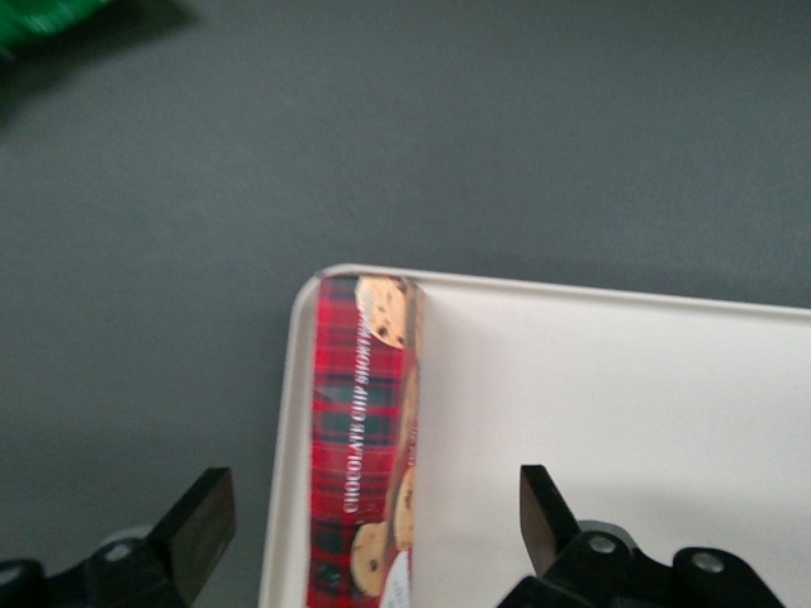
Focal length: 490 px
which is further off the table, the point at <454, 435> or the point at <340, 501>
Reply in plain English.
The point at <340, 501> is higher.

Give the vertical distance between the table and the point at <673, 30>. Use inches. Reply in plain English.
It's 0.0 inches up.

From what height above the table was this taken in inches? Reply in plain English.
It's 11.1 inches up.

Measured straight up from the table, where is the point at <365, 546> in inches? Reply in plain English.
Its height is 3.3 inches.

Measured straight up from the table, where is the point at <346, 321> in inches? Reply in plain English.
It's 3.4 inches up.

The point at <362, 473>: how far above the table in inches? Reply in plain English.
It's 3.4 inches up.

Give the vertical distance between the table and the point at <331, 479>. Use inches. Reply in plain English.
It's 3.4 inches up.

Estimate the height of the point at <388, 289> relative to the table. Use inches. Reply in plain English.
Its height is 3.3 inches.

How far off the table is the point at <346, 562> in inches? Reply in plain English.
Its height is 3.4 inches.

